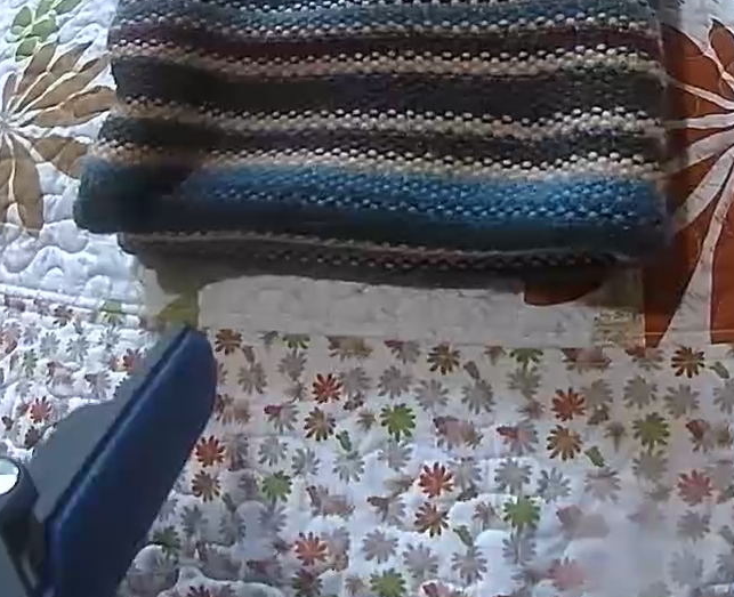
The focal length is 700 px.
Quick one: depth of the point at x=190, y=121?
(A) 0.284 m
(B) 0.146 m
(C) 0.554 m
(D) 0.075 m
(A)
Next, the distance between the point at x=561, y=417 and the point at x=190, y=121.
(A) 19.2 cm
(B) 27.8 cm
(A)
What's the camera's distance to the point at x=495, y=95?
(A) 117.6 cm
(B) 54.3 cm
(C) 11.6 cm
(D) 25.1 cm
(D)
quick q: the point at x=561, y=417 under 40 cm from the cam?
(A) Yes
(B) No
(A)
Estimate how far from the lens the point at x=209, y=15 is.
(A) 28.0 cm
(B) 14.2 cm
(A)
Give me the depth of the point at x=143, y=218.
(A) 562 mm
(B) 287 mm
(B)
